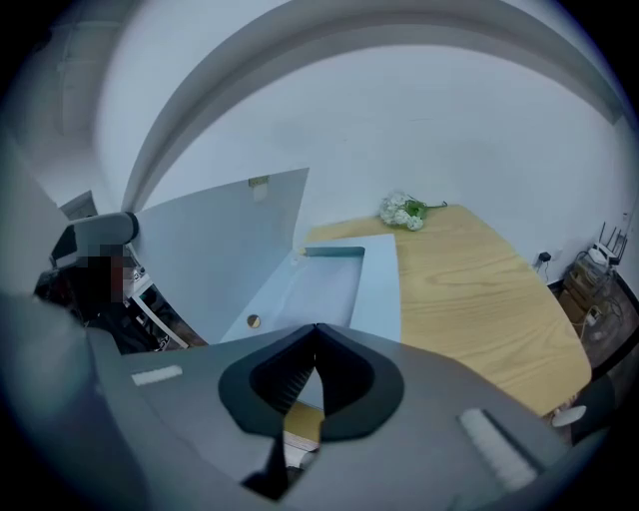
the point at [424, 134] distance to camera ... 364 mm
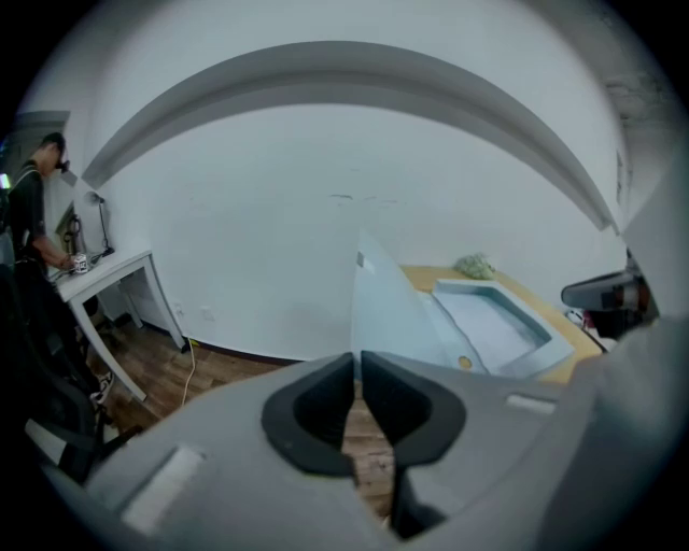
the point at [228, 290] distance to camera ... 728 mm
